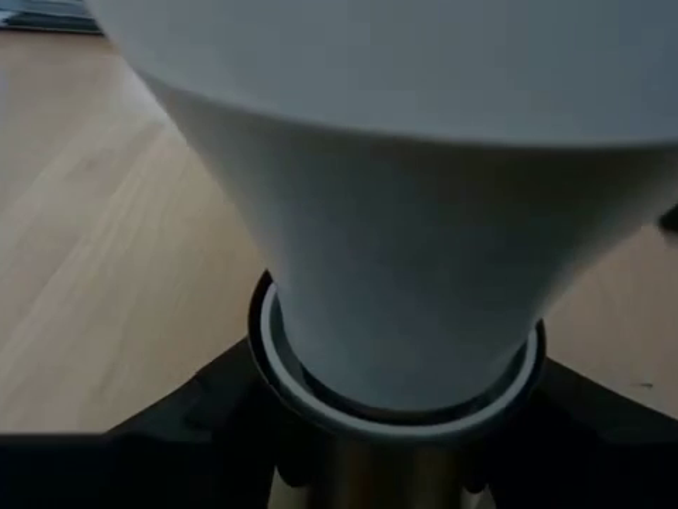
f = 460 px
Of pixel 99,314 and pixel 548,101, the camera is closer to pixel 548,101.
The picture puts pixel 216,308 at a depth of 164 millimetres.
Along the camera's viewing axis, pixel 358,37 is 39 millimetres out.
